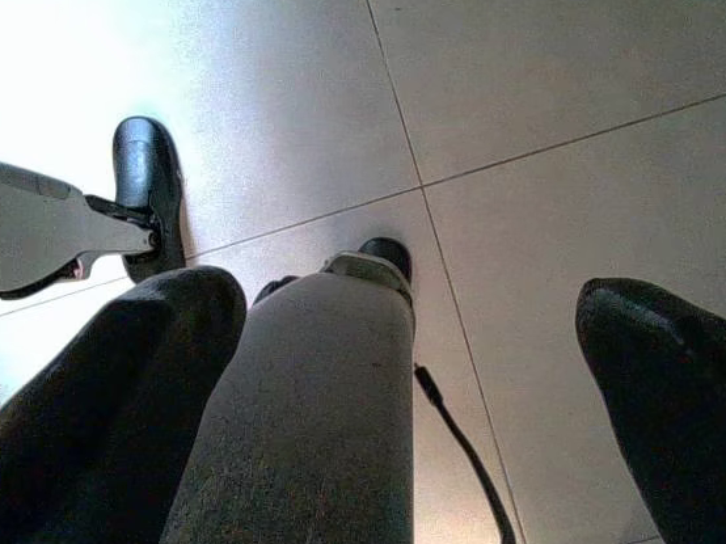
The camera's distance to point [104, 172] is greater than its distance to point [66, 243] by 20.8 cm.
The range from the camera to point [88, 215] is 42.2 cm.
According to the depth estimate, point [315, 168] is 58.2 cm from the camera.
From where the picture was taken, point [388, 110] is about 56.4 cm away.
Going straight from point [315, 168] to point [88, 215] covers 23.9 cm.
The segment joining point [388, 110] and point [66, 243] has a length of 33.5 cm.
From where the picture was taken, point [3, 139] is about 60.4 cm away.
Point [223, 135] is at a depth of 58.3 cm.
